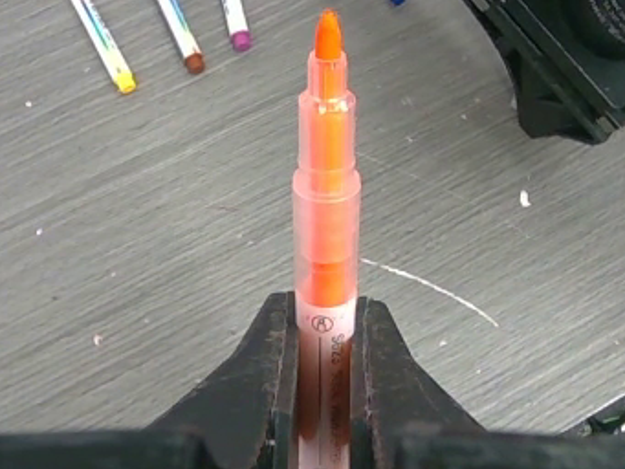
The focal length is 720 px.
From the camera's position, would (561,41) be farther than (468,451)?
Yes

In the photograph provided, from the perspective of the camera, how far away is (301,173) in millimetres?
103

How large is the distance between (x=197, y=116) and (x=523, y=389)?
0.744 ft

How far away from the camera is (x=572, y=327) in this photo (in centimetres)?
37.7

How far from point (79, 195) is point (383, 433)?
1.093 ft

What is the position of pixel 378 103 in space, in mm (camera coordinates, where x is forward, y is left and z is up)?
(403, -37, 74)

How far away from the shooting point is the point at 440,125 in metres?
0.401

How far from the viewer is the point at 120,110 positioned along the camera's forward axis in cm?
39.5

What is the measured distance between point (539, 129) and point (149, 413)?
0.250m

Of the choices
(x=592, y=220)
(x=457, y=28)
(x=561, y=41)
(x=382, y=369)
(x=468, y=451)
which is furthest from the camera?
(x=457, y=28)

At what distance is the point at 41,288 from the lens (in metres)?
0.370

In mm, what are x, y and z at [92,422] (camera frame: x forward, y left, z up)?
(356, 108, -93)

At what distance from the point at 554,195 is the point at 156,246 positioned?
0.715ft

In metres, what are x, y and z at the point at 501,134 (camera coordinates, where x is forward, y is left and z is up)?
(0.401, -0.106, 0.056)

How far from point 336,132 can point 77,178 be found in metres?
0.315

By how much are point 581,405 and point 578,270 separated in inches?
2.82

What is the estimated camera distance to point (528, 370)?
0.370 m

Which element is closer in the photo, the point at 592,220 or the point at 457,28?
the point at 592,220

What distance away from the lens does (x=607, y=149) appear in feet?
1.318

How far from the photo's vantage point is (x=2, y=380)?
359 mm

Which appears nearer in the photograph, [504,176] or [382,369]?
[382,369]

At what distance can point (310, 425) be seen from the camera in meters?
0.121

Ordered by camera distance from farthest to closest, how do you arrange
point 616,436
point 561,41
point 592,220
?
1. point 592,220
2. point 616,436
3. point 561,41
